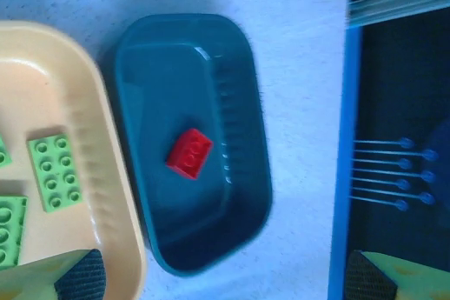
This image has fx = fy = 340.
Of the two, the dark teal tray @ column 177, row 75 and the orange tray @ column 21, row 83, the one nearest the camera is the orange tray.
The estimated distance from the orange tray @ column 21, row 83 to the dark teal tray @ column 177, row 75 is 15.7 cm.
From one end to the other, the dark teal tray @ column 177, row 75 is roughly 24.4 cm.
